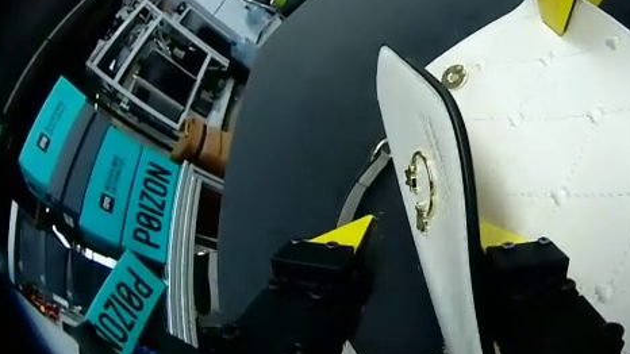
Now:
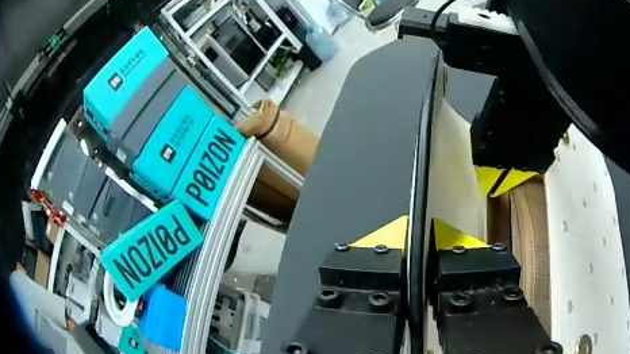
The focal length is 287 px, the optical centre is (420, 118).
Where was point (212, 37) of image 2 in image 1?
[140, 76]
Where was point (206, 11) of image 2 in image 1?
[128, 52]
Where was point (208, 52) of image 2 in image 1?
[139, 92]
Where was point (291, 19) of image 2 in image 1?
[213, 38]
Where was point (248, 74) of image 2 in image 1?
[182, 105]
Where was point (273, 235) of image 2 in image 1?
hidden
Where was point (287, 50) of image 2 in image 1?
[216, 70]
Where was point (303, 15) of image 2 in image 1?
[224, 30]
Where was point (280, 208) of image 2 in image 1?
hidden
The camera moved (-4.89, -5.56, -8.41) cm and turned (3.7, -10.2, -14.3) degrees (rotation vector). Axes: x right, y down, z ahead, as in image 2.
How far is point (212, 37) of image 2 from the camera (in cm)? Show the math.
Match in image 1: (140, 76)
Lens distortion: too large to triangulate
Depth ≈ 234.0 cm
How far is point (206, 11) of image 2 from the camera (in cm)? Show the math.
Match in image 1: (128, 52)
Lens distortion: too large to triangulate
Depth ≈ 230.1 cm
